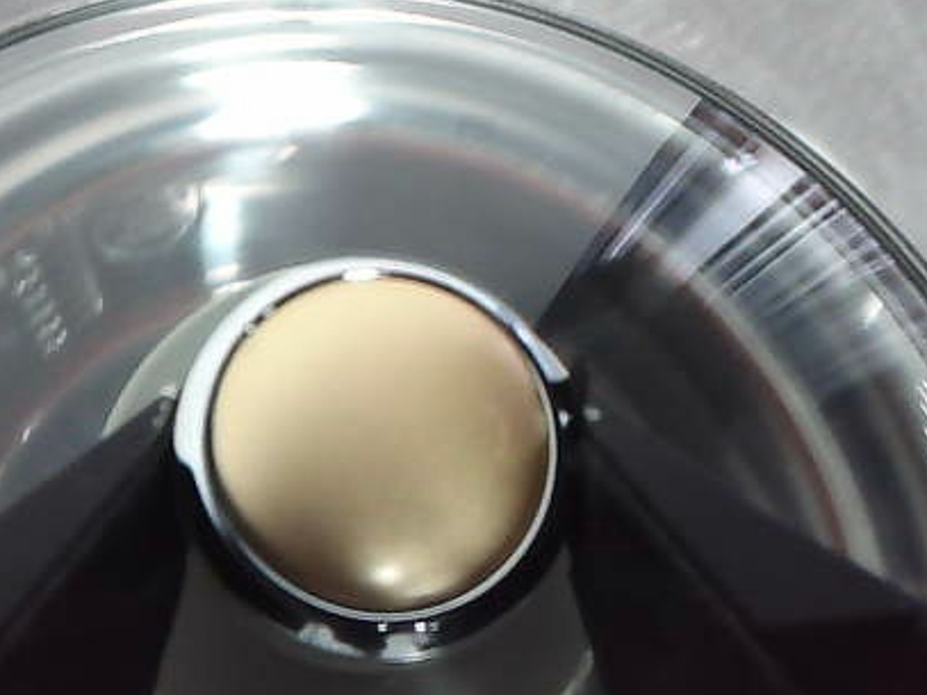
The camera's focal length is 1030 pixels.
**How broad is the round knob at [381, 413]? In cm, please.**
~3.6 cm.

